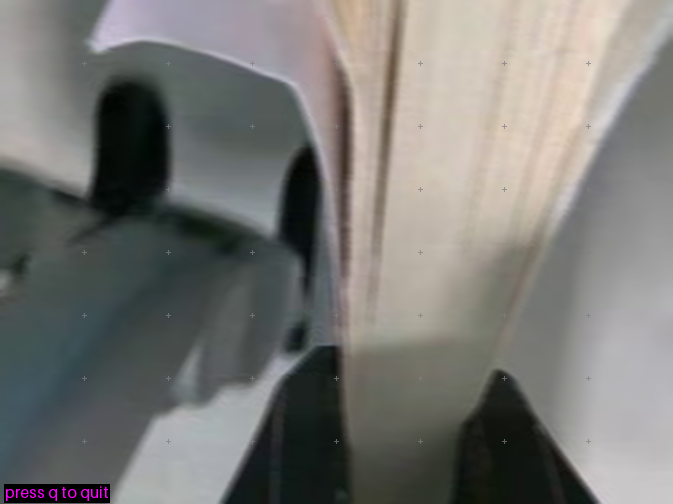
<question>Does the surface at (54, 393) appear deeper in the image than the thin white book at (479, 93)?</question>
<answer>Yes.</answer>
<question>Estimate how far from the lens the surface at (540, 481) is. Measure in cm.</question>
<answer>7.7</answer>
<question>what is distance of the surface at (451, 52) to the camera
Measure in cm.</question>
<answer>7.0</answer>
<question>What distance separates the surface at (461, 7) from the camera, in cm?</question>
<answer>6.9</answer>
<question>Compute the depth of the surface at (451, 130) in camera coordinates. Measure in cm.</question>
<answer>7.3</answer>
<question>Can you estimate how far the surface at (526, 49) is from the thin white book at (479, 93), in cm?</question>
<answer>0.5</answer>
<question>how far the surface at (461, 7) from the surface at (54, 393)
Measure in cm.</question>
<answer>19.4</answer>
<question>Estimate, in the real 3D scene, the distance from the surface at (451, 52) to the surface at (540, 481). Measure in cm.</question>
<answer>4.0</answer>
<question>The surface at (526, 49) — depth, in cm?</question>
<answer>7.1</answer>
